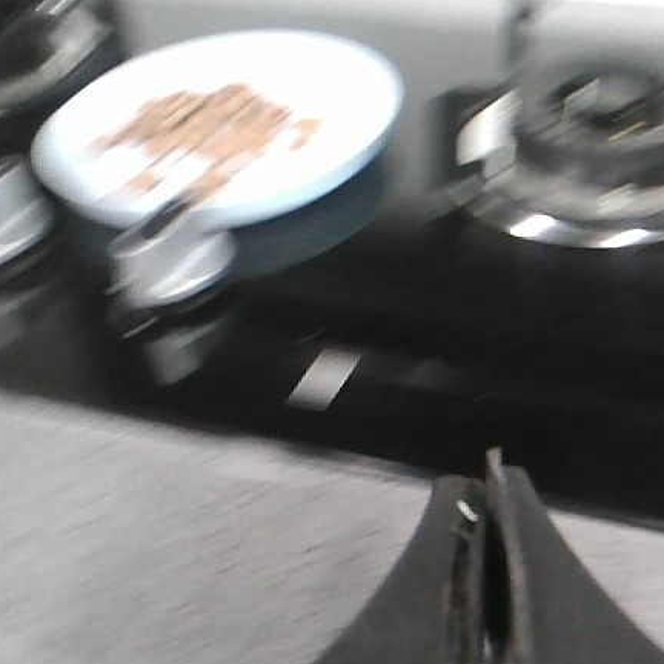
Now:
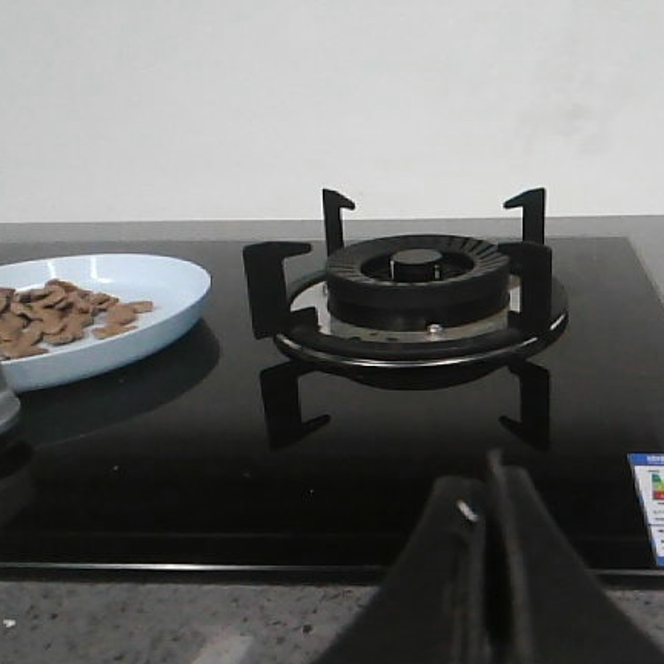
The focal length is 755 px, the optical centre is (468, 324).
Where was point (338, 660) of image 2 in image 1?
on the gripper
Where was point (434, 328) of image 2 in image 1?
[615, 190]
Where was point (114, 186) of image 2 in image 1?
out of view
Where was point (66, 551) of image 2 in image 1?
[281, 417]
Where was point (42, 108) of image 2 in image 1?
out of view
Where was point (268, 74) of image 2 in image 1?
out of view
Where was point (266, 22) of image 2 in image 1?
out of view
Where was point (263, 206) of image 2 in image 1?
out of view
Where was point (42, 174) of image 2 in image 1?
out of view
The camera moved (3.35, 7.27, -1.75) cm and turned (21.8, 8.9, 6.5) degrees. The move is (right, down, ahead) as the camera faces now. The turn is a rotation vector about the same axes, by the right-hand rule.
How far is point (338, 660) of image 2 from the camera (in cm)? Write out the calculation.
Same point in image 1: it moves with the camera, so can't triangulate
Estimated depth ≈ 6.9 cm
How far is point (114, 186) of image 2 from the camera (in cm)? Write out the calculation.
Same point in image 1: out of view, so can't triangulate
Estimated depth ≈ 73.7 cm
